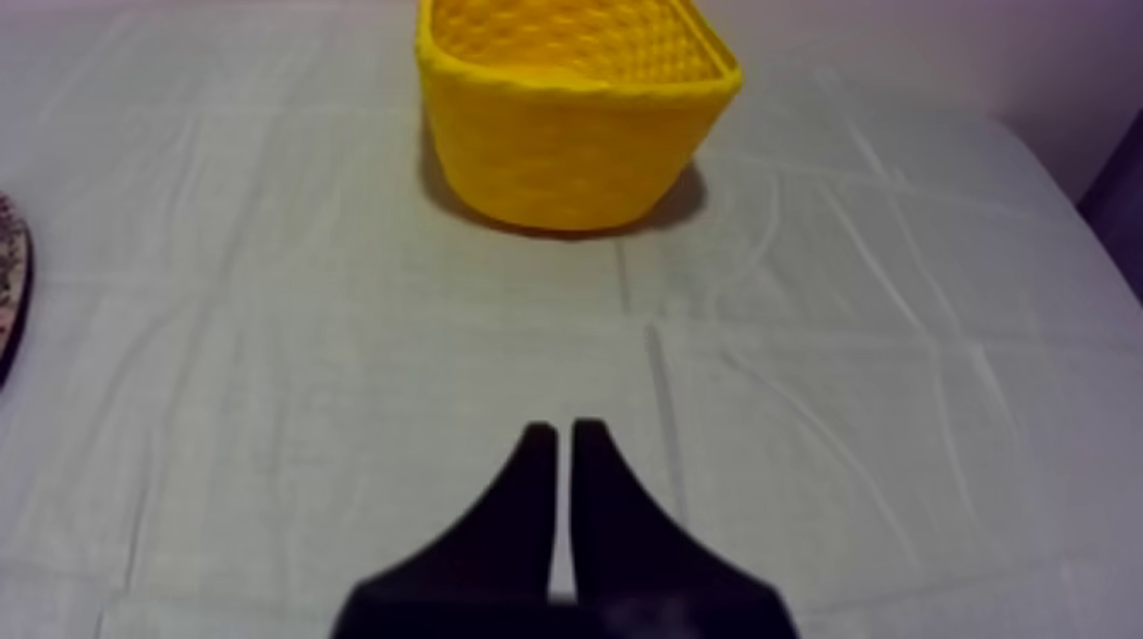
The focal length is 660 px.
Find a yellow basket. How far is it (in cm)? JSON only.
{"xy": [580, 87], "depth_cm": 28.7}
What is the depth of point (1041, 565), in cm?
28.7
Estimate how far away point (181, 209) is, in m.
0.33
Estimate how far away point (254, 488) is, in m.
0.24
